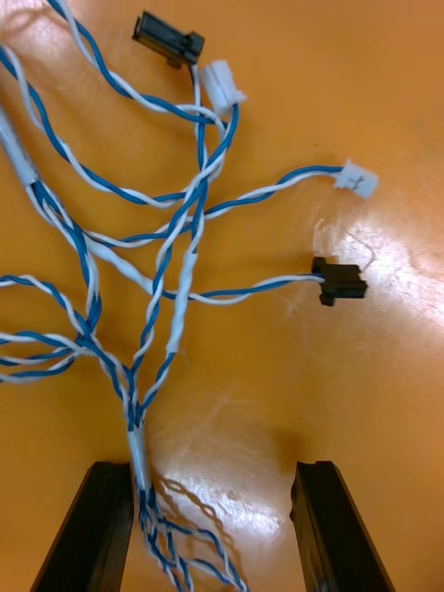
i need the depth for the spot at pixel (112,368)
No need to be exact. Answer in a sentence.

The camera is 9 cm from the spot at pixel (112,368).

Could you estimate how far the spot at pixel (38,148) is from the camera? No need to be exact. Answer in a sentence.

It's roughly 8 cm from the lens.

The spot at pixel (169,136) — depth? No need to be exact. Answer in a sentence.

It's roughly 8 cm from the lens.

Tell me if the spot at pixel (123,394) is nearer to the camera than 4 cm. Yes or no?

No

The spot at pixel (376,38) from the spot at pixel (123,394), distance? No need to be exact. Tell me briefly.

Roughly 10 cm in a straight line.

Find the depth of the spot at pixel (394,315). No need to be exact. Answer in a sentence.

It's 10 cm away.

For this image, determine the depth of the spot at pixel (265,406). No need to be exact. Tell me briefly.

Depth: 10 cm.

